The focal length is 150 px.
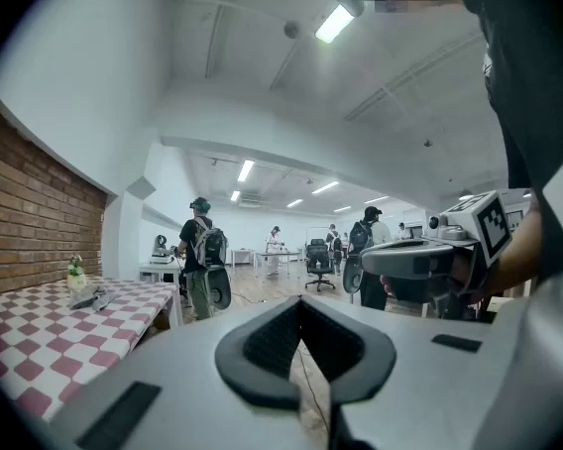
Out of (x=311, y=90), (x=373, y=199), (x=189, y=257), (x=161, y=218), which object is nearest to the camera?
(x=189, y=257)

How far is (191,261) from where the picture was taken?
145.2 centimetres

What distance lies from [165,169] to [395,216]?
6.081m

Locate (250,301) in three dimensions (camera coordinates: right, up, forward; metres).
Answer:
(-0.573, -1.366, 2.514)

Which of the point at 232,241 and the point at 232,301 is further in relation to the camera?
the point at 232,241

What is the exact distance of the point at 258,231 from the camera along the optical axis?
531.2 cm

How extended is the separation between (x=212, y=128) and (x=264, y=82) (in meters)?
1.015

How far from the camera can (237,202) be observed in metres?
5.225

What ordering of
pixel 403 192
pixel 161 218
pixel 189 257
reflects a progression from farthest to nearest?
pixel 403 192, pixel 161 218, pixel 189 257

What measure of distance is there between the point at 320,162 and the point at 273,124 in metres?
0.831

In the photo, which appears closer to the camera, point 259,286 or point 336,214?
point 259,286

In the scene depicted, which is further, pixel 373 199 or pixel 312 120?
pixel 373 199

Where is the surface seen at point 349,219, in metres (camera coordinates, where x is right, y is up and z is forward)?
(2.274, 0.178, 4.711)

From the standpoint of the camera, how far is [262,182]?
4721 mm

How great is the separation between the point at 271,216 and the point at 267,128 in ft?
12.461

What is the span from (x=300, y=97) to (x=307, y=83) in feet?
0.899

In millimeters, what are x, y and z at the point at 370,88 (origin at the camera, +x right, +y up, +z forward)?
(1268, 2049, 1511)

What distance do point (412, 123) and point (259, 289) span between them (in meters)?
4.646

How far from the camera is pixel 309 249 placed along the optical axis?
3439 millimetres

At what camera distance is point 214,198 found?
5.017m

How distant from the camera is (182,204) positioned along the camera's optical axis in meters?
3.426

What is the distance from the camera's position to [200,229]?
152.7cm

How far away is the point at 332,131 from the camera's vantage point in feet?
6.858
